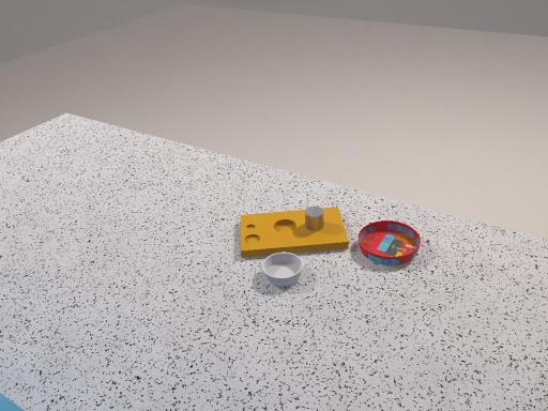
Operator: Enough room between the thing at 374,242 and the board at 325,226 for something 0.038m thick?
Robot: No
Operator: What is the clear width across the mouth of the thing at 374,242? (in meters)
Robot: 0.113
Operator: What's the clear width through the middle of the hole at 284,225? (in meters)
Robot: 0.046
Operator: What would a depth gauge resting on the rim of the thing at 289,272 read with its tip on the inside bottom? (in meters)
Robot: 0.018
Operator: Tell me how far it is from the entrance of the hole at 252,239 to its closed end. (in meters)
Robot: 0.006
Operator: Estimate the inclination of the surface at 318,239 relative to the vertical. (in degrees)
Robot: 88
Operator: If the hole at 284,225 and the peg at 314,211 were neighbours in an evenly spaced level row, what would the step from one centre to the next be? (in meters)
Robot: 0.060
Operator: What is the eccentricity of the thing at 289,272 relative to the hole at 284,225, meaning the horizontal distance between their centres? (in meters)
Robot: 0.132
